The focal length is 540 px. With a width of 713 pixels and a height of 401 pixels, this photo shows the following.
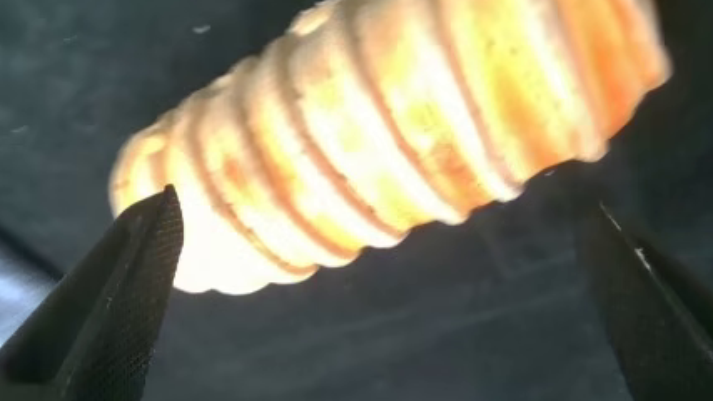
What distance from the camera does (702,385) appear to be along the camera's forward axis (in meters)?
0.084

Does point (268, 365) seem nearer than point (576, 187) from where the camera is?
No

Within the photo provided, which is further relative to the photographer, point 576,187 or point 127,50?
point 576,187

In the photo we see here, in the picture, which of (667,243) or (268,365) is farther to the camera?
(268,365)

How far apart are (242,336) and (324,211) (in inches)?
4.90

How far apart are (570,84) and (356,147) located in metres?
0.045

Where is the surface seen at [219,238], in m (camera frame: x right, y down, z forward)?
(-0.036, 0.010, 0.141)

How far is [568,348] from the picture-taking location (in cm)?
22.5

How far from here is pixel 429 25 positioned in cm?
11.0

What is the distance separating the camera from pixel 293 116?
12.5cm

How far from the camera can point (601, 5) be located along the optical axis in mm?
105

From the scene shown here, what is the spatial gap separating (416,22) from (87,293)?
80 millimetres

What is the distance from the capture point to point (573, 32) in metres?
0.106

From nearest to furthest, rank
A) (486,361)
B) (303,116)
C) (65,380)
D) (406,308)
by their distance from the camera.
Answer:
(65,380)
(303,116)
(406,308)
(486,361)

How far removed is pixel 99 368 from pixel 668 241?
6.90 inches

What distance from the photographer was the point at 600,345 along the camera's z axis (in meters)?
0.222

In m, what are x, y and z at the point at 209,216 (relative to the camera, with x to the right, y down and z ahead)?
(-0.037, 0.004, 0.137)

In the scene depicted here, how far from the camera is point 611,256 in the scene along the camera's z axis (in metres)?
0.114

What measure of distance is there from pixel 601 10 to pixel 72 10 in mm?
125

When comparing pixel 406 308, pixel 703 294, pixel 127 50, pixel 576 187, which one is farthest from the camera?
pixel 406 308

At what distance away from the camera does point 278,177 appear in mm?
130

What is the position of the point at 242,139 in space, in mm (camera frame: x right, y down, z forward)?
(-27, -14, 130)

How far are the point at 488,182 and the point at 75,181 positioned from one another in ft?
0.448
